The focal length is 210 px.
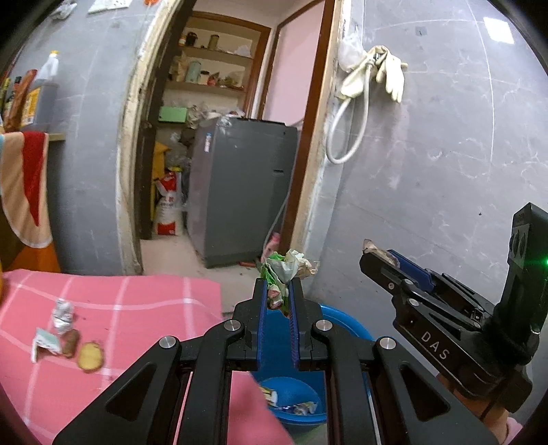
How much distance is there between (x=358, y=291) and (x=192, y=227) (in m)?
1.066

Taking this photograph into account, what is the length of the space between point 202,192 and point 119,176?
0.594 m

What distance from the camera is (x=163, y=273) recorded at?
3.401 feet

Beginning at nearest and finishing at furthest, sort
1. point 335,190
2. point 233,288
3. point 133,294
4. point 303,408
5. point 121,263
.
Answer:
1. point 133,294
2. point 303,408
3. point 121,263
4. point 335,190
5. point 233,288

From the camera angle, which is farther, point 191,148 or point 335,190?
point 191,148

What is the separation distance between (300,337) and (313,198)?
81.3 centimetres

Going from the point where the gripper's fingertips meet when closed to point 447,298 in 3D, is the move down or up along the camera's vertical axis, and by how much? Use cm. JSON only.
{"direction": "down", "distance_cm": 2.2}

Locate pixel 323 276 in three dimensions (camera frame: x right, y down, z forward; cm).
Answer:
(22.9, 21.8, 96.7)

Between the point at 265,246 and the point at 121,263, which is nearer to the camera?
the point at 121,263

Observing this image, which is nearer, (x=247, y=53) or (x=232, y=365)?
(x=232, y=365)

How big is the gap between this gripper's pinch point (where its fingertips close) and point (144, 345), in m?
0.172

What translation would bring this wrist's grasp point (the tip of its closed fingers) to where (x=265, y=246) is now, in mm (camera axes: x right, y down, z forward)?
(-54, 66, 1144)

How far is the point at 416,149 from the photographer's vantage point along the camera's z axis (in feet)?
1.754

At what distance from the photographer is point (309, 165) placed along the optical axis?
82.4cm

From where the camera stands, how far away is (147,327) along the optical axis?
0.193 m

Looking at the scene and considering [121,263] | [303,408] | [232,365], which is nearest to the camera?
[232,365]

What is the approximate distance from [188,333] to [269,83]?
1891mm

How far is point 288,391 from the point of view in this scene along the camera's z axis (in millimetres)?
432

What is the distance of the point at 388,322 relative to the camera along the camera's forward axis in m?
0.634

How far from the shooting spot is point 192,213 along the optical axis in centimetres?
129.8

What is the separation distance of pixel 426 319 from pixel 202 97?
203.6 centimetres

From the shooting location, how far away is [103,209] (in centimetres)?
48.8

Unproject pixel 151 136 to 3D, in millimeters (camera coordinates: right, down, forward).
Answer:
(-802, -607, 1092)

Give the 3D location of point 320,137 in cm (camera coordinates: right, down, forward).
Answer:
(18.1, -36.9, 76.5)

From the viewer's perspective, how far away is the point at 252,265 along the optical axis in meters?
1.290

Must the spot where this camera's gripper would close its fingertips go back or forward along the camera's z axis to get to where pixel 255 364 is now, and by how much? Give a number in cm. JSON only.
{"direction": "back", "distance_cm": 6.7}

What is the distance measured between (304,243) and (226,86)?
160.0cm
